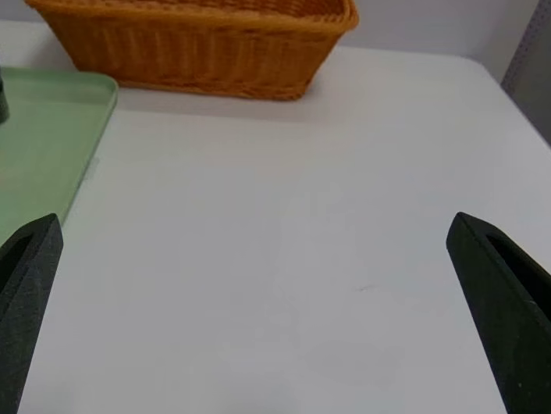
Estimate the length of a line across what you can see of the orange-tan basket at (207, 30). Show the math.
Real size ~ 24.9 cm
Opposite edges: (55, 33), (343, 33)
Size in the image = 343 - 55 = 288 px
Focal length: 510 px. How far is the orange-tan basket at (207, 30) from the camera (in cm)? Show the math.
Depth = focal length * real size / size in the image = 510 * 24.9 / 288 = 44.1 cm
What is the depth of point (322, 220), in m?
0.355
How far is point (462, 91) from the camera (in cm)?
52.8
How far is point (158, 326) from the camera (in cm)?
28.0
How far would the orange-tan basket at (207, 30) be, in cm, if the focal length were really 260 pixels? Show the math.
Depth = focal length * real size / size in the image = 260 * 24.9 / 288 = 22.5 cm
